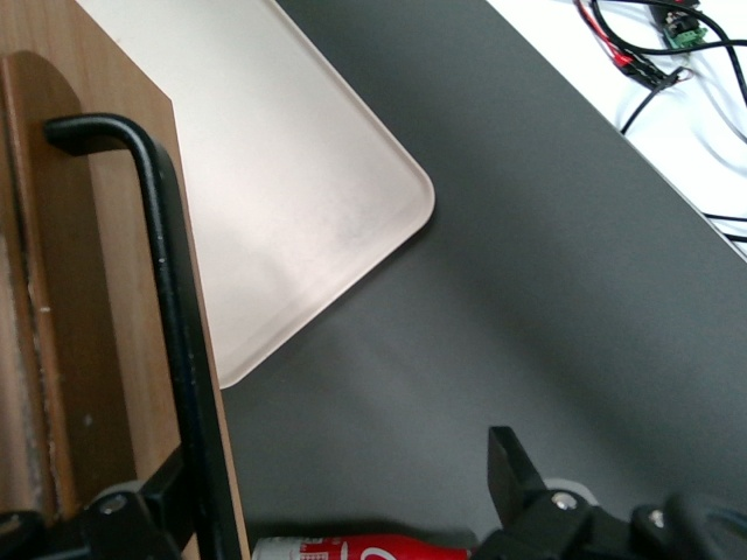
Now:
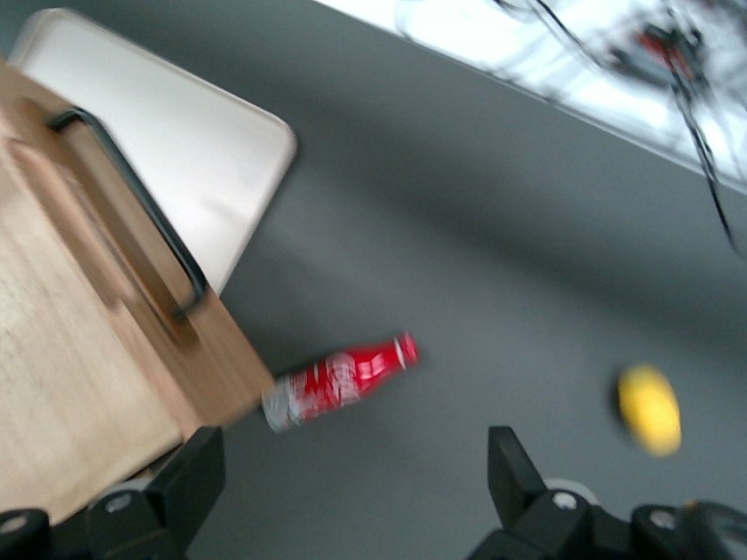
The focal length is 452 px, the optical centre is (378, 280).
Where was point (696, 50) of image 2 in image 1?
out of view
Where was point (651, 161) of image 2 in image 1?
out of view
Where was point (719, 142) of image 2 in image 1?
out of view
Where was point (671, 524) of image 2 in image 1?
on the gripper
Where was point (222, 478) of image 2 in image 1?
on the gripper
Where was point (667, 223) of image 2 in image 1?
out of view
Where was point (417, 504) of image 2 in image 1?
out of view
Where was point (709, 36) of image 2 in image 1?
out of view
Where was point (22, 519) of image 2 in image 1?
on the gripper
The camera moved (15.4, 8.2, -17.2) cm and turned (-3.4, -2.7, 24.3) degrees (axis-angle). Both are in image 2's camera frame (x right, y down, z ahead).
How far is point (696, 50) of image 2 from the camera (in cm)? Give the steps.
Match in image 1: out of view, so can't triangulate
Depth ~ 52.5 cm
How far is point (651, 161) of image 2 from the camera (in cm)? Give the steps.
Match in image 1: out of view, so can't triangulate
Depth ~ 53.2 cm
